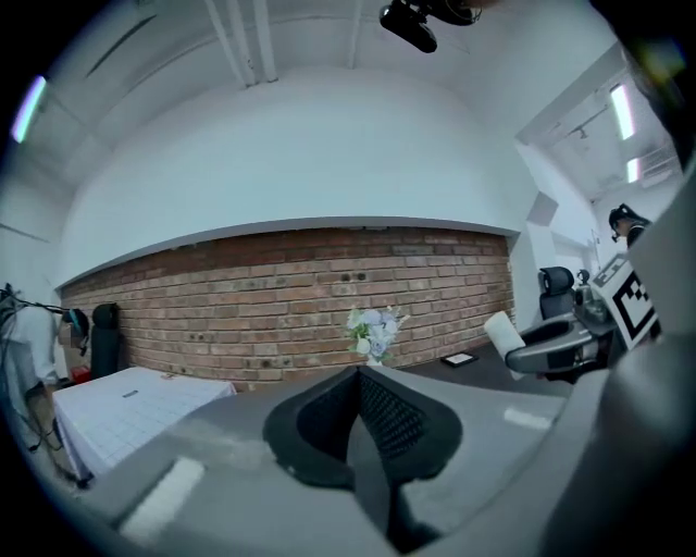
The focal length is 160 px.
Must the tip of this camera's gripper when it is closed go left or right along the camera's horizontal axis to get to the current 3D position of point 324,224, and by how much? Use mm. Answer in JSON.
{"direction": "left", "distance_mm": 118}

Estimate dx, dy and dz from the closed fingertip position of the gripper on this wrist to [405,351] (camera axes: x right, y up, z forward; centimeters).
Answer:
(24.2, -28.1, 59.4)

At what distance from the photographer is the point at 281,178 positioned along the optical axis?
0.59 m

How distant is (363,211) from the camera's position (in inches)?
24.14

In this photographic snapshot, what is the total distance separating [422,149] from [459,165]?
23.6 centimetres

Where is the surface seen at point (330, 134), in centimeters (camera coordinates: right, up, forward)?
(-10.4, 71.4, 64.3)

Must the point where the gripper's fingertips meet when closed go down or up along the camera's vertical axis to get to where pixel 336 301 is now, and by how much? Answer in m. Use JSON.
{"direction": "down", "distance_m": 0.041}

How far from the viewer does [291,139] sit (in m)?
0.62

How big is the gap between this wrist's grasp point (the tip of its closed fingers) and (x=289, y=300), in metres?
0.63

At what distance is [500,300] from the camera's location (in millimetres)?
811

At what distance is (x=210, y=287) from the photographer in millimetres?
628

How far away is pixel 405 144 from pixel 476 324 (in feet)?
3.43

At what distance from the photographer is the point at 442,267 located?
2.557 feet

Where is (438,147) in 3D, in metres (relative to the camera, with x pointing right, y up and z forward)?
(0.490, 0.744, 0.704)

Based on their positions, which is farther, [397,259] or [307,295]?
[397,259]

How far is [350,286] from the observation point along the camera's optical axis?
28.07 inches

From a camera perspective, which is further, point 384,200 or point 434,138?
point 434,138

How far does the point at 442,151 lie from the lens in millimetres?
703

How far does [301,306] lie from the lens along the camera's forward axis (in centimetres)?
67.7

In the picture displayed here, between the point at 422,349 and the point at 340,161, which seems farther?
the point at 422,349

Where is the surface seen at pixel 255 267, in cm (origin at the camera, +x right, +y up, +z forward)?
(-43.0, 5.7, 67.1)

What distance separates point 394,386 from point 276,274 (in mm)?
702

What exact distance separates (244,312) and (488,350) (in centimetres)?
120.0

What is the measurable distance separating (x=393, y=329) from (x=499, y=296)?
85.6cm

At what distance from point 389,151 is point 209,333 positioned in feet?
3.97
